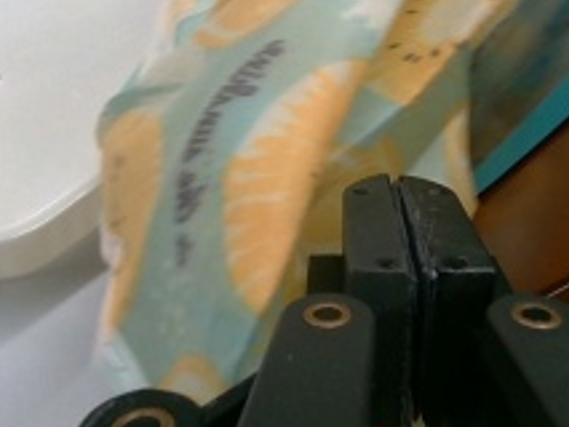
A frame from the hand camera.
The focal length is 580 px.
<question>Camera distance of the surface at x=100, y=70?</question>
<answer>23.4 cm</answer>
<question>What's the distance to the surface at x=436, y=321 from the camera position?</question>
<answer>8.0 cm</answer>
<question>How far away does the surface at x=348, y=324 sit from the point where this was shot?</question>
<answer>7.1 cm</answer>
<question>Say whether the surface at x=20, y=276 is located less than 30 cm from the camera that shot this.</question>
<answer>yes</answer>
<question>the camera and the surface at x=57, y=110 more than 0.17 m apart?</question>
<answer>yes</answer>
